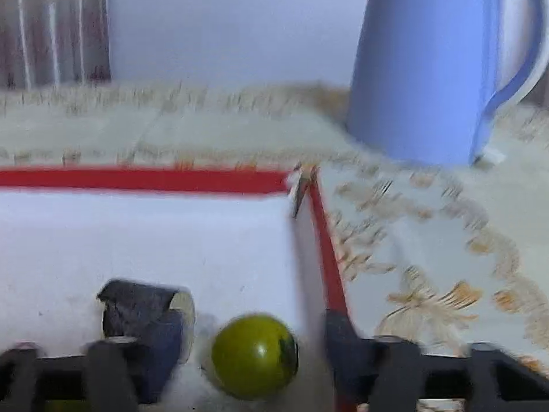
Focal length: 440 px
<question>Which would take less wrapping paper to cover completely, the green tomato near (256, 359) or the blue electric kettle near (424, 101)?</question>
<answer>the green tomato</answer>
<question>If each had a box made to fit it snugly and you swapped their boxes, which would rattle around loosely, the green tomato near (256, 359) or the blue electric kettle near (424, 101)?</question>
<answer>the green tomato</answer>
<question>If the only one of the green tomato near (256, 359) and the blue electric kettle near (424, 101) left unmoved is the one nearest the lens, is the green tomato near (256, 359) left unmoved?</question>
<answer>yes</answer>
<question>Which side of the green tomato near (256, 359), left or right in the camera view, faces away from the blue electric kettle near (424, 101)?</question>
<answer>left</answer>
<question>If the green tomato near (256, 359) tows the blue electric kettle near (424, 101) behind it, which way is the pair heading in the image, left or right?</question>
<answer>left</answer>
